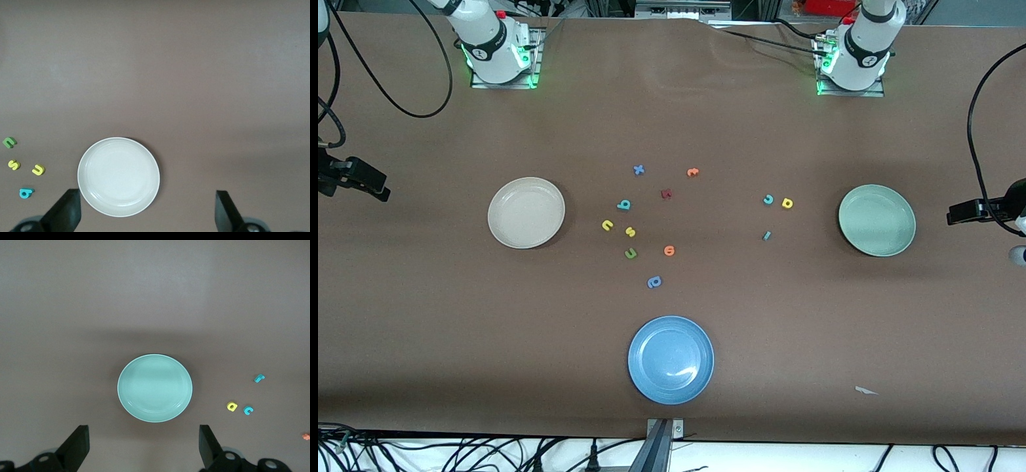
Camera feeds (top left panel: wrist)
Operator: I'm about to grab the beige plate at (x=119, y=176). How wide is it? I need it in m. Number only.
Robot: 0.200
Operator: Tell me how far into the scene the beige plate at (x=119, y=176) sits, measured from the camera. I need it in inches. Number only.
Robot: 22.3
